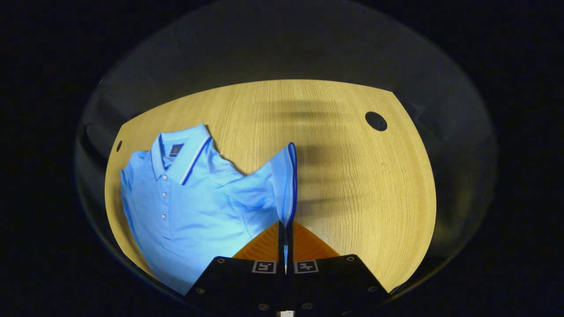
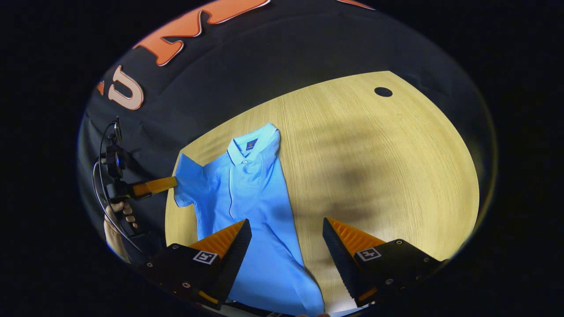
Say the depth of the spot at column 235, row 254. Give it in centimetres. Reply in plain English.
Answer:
The camera is separated from the spot at column 235, row 254 by 8.4 cm.
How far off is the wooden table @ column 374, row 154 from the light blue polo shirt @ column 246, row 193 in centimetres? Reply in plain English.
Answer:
In the real scene, the light blue polo shirt @ column 246, row 193 and the wooden table @ column 374, row 154 are separated by 28.2 cm, point to point.
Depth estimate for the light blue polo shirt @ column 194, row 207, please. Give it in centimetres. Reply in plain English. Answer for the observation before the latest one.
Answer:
The depth of the light blue polo shirt @ column 194, row 207 is 18.3 cm.
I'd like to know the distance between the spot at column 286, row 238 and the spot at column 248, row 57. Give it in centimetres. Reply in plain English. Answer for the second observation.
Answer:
The actual distance between the spot at column 286, row 238 and the spot at column 248, row 57 is close to 49.0 cm.
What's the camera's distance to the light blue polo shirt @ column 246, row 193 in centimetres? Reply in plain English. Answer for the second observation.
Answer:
The range from the camera to the light blue polo shirt @ column 246, row 193 is 30.1 cm.
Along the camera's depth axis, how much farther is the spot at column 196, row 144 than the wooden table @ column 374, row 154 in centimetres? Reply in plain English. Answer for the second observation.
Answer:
The depth of the spot at column 196, row 144 exceeds that of the wooden table @ column 374, row 154 by 37.7 cm.
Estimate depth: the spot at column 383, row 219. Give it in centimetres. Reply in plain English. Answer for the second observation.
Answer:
The spot at column 383, row 219 is at a depth of 16.8 cm.
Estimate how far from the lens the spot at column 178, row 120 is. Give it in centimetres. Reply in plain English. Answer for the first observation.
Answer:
From where the picture was taken, the spot at column 178, row 120 is about 26.9 cm away.
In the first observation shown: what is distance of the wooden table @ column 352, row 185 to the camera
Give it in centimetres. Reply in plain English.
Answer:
From the look of it, the wooden table @ column 352, row 185 is 19.2 cm from the camera.
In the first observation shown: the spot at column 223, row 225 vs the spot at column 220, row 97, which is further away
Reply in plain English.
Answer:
Of the spot at column 223, row 225 and the spot at column 220, row 97, the more remote from the camera is the spot at column 220, row 97.
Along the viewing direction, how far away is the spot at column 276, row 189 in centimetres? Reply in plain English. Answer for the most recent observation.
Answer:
The camera sees the spot at column 276, row 189 at a depth of 28.2 cm.
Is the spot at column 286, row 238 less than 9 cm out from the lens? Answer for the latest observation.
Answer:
No
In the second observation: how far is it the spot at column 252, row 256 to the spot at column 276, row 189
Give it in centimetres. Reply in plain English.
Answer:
As the crow flies, the spot at column 252, row 256 to the spot at column 276, row 189 is 17.5 cm.
